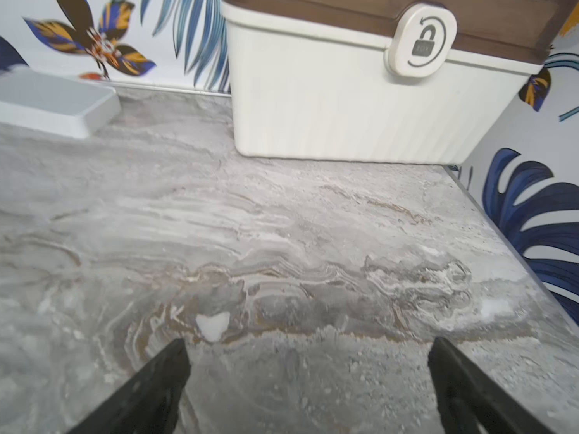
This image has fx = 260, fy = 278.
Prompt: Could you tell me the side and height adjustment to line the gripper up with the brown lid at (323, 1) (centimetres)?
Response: Right by 0.8 cm, up by 13.1 cm

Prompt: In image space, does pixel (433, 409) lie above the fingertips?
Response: No

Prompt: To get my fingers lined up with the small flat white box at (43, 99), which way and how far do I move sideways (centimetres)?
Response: Left by 26.8 cm

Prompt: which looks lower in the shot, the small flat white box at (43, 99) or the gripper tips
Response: The gripper tips

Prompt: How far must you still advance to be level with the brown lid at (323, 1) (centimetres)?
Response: 18.9 cm

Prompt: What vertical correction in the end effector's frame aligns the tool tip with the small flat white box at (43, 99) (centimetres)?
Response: Up by 6.1 cm

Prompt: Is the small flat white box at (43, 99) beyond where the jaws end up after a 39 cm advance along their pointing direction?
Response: No

